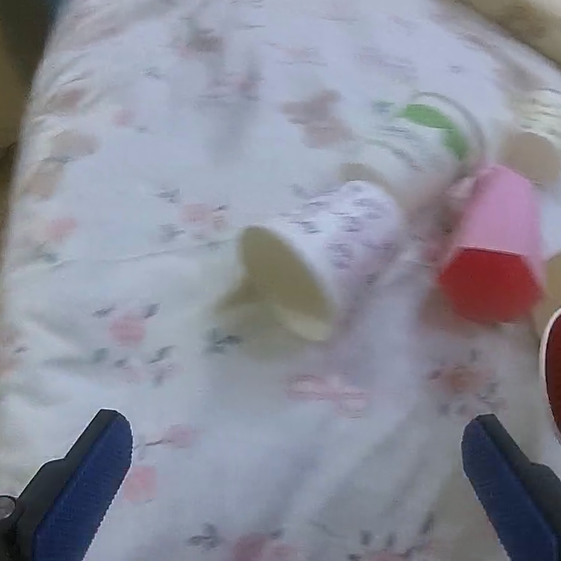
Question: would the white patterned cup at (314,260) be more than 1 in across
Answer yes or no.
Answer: yes

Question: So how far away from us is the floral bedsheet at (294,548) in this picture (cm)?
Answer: 19 cm

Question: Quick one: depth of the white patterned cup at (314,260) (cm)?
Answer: 19 cm

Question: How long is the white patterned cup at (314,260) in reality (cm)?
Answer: 9 cm

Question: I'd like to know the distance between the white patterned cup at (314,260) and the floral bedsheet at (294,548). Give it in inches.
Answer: 6 in

